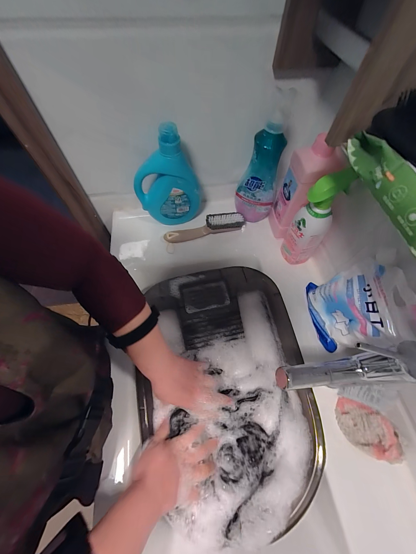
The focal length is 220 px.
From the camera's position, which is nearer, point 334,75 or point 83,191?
point 334,75

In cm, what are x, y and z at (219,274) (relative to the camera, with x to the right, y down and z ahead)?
(2.8, -0.6, 52.4)

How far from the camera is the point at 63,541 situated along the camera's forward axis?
0.874ft

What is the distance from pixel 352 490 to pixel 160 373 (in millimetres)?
434

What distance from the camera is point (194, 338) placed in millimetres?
492

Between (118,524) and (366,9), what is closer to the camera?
(118,524)

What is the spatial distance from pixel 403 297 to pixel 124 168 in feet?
1.959

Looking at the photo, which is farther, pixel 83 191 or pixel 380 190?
pixel 83 191

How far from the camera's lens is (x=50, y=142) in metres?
0.454

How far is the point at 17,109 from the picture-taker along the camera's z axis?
39.2 cm

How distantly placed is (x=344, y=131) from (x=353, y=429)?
0.461 meters

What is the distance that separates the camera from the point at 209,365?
1.516 ft

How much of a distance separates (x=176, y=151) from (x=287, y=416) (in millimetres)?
560

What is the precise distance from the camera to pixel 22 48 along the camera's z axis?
34.5 centimetres

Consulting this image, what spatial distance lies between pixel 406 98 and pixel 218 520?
613mm

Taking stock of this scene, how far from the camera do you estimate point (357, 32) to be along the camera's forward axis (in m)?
0.385

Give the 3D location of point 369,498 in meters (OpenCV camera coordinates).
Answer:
(0.298, 0.410, 0.407)

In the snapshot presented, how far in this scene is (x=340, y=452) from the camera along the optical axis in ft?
1.492

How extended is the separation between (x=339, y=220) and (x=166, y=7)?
0.481 meters

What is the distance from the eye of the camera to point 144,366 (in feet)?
1.158

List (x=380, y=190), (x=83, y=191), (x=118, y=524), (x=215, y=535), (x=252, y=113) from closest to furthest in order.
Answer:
(x=380, y=190)
(x=118, y=524)
(x=215, y=535)
(x=83, y=191)
(x=252, y=113)

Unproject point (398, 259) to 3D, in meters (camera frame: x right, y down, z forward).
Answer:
(0.300, -0.028, 0.347)

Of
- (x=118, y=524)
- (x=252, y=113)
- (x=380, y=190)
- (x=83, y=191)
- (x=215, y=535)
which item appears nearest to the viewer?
(x=380, y=190)
